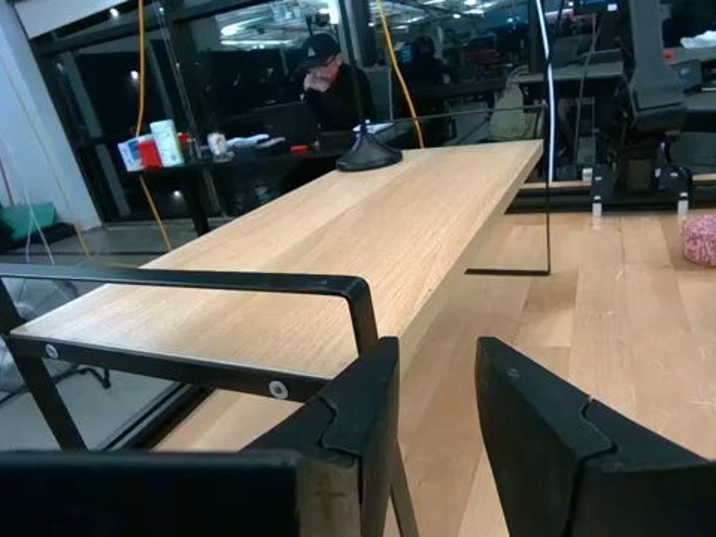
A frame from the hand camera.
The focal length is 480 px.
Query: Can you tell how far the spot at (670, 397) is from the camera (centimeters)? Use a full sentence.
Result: Looking through the camera, the spot at (670, 397) is about 31.8 centimeters away.
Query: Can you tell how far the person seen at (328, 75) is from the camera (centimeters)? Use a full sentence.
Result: Looking through the camera, the person seen at (328, 75) is about 259.1 centimeters away.
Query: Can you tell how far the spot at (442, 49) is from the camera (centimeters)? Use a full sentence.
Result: Looking through the camera, the spot at (442, 49) is about 334.5 centimeters away.
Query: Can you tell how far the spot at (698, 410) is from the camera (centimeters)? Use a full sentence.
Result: Looking through the camera, the spot at (698, 410) is about 30.2 centimeters away.
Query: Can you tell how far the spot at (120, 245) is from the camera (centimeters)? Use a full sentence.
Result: Looking through the camera, the spot at (120, 245) is about 396.8 centimeters away.
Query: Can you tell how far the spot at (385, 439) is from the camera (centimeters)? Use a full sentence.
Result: Looking through the camera, the spot at (385, 439) is about 7.7 centimeters away.
